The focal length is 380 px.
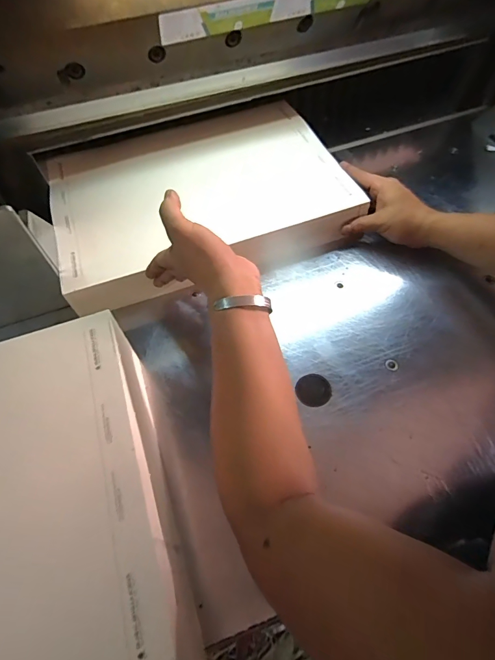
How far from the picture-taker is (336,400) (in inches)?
17.34

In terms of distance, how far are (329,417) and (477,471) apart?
154mm

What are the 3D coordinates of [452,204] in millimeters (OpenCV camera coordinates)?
(326, -199, 600)

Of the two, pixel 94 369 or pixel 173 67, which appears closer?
pixel 94 369

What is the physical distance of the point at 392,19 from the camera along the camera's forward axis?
0.530 metres

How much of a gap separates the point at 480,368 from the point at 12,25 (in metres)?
0.616

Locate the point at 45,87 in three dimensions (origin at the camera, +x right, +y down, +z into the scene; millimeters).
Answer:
(-245, -294, 457)

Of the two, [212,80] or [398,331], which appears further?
[212,80]

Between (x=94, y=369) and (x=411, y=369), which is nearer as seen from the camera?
(x=94, y=369)

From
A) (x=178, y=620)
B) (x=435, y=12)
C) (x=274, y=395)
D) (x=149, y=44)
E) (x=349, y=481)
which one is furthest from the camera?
(x=435, y=12)

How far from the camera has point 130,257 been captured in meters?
0.505

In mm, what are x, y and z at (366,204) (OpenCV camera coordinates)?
(169, -177, 533)

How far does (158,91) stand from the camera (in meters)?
0.518

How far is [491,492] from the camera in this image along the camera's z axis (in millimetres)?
367

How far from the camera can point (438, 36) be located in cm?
59.0

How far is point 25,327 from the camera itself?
527 millimetres

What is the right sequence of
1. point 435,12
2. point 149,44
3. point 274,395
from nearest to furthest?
point 274,395, point 149,44, point 435,12

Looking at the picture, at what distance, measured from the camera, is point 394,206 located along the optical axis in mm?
508

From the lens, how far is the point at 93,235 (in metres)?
0.534

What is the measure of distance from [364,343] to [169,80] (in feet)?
1.432

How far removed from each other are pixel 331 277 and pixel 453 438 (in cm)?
48.9

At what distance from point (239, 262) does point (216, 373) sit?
0.380 feet

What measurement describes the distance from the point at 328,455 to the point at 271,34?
0.532 meters
